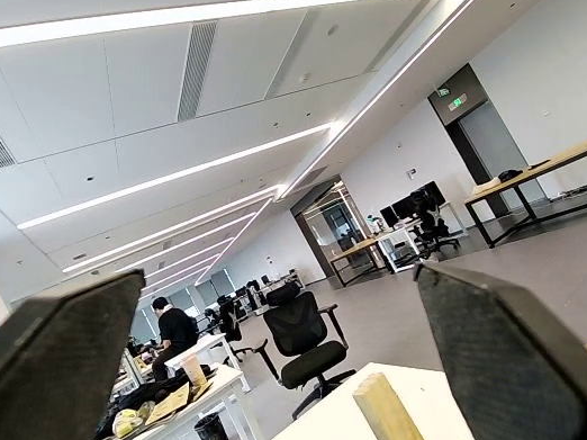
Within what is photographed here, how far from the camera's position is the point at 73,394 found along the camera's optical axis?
66mm

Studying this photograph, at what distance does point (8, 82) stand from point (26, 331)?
8.083 ft

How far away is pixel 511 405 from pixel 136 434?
1.640m

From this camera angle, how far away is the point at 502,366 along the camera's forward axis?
64 millimetres

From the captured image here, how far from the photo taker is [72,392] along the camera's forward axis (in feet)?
0.214

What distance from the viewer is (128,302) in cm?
8.5

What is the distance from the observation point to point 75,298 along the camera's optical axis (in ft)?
0.230

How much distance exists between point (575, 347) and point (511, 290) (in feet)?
0.047

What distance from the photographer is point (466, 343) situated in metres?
0.075

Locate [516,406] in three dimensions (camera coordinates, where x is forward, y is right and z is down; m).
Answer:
(0.061, 0.041, 0.034)

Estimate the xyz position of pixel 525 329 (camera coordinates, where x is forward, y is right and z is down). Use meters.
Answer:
(0.060, 0.041, 0.019)

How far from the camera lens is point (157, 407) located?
1.409 meters

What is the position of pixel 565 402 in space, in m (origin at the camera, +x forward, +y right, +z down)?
(0.051, 0.041, 0.028)

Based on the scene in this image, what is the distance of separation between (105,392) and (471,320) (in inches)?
3.27

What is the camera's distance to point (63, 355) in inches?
2.53

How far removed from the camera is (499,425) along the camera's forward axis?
6.6 centimetres
